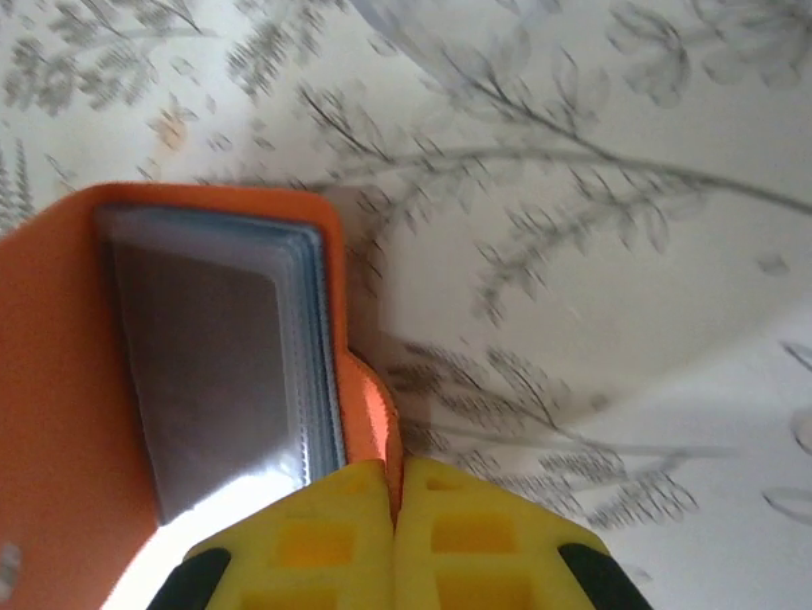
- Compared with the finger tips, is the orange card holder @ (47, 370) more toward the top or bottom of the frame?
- The orange card holder @ (47, 370) is nearer the top of the frame than the finger tips.
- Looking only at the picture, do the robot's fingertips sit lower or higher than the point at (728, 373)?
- The robot's fingertips are lower in the picture.
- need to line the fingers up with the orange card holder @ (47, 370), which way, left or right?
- Confirmed: left.
